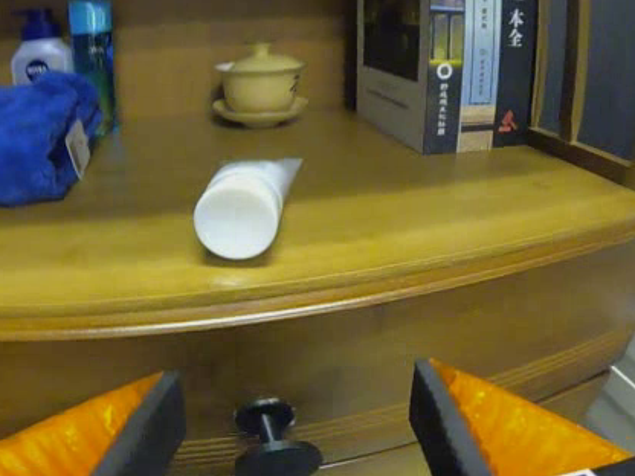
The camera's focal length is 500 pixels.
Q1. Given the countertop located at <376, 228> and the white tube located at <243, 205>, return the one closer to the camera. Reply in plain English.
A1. Between the countertop located at <376, 228> and the white tube located at <243, 205>, the one closer to the camera is the white tube.

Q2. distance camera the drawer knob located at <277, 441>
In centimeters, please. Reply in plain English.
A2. The distance from the camera to the drawer knob located at <277, 441> is 20.8cm.

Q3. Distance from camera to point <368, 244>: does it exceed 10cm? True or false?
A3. true

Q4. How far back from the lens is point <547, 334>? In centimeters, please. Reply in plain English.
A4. The depth of point <547, 334> is 28.3cm.

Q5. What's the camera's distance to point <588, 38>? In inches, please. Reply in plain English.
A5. The estimated depth of point <588, 38> from the camera is 12.7in.

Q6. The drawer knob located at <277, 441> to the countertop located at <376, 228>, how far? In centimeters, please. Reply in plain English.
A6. A straight line from the drawer knob located at <277, 441> to the countertop located at <376, 228> would be 13.6cm long.

